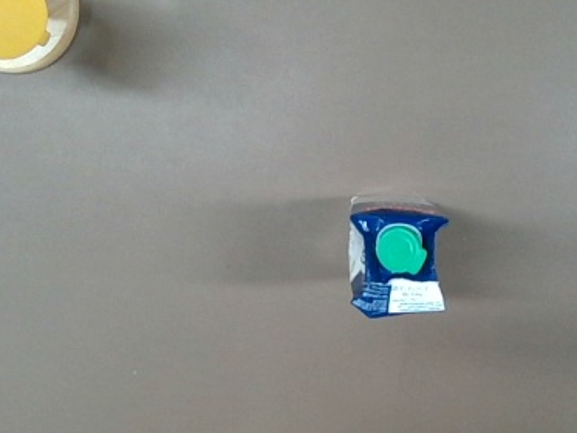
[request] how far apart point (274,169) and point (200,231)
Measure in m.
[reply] 0.099 m
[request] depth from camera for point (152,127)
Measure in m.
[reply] 0.621 m
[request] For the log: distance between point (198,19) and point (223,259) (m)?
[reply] 0.236 m
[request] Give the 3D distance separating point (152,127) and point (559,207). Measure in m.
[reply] 0.417 m
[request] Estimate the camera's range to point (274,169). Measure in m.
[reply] 0.612 m
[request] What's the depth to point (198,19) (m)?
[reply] 0.606 m
